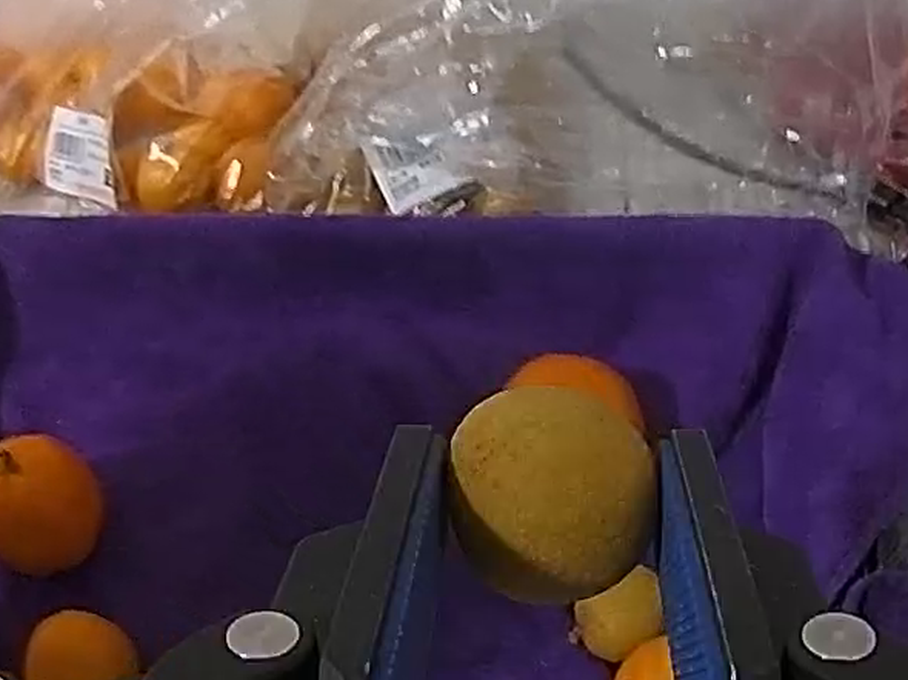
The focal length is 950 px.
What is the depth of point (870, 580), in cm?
20.3
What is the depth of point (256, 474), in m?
0.278
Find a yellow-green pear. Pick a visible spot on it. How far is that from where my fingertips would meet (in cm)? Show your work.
Where the fingertips would meet: pixel (559, 478), depth ≈ 12.9 cm
Yellow-green pear: pixel (553, 513), depth ≈ 10.6 cm
Forward = object depth - fingertip depth = 10.6 - 12.9 = -2.3 cm
Right of the fingertips ≈ -0.1 cm
Down from the fingertips ≈ -0.2 cm
Straight-line distance = sqrt(forward^2 + right^2 + down^2) = sqrt((-2.3)^2 + (-0.1)^2 + (-0.2)^2) = 2.3 cm
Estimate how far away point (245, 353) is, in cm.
31.3
